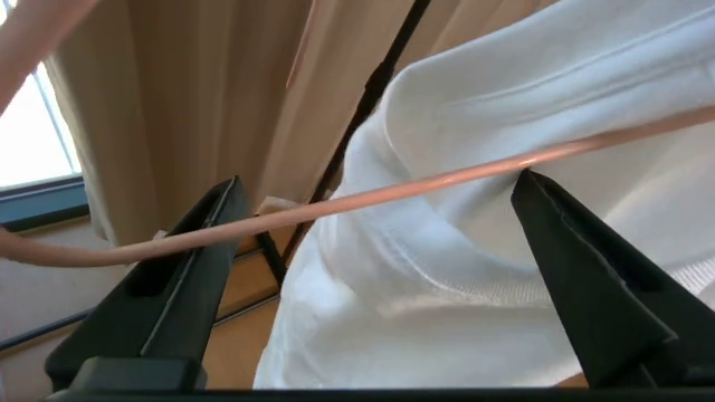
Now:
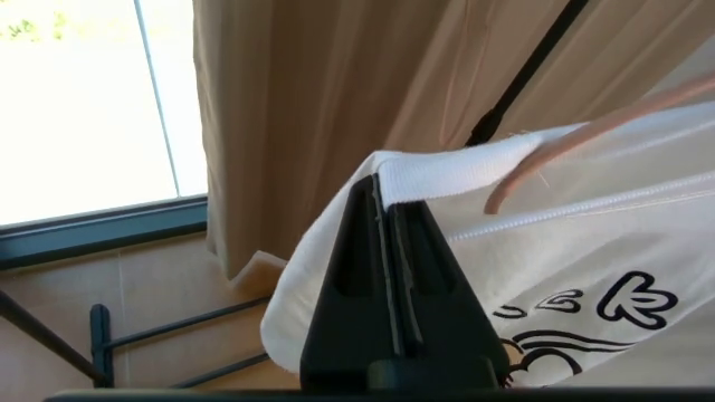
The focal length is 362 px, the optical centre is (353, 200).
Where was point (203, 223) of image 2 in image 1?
[90, 206]
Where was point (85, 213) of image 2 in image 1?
out of view
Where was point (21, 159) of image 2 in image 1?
out of view
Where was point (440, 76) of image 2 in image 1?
[333, 29]
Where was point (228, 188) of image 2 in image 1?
[100, 166]
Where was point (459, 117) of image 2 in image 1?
[358, 75]
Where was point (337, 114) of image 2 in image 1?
[224, 72]
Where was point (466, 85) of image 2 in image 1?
[361, 39]
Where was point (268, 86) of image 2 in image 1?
[133, 38]
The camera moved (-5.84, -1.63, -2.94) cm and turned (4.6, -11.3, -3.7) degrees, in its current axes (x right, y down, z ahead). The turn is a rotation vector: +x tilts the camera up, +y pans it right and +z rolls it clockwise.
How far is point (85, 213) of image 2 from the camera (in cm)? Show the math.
Same point in image 1: out of view, so can't triangulate
Depth by eye ≈ 113.7 cm
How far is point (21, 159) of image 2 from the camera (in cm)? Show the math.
Same point in image 1: out of view, so can't triangulate
Depth by eye ≈ 92.3 cm
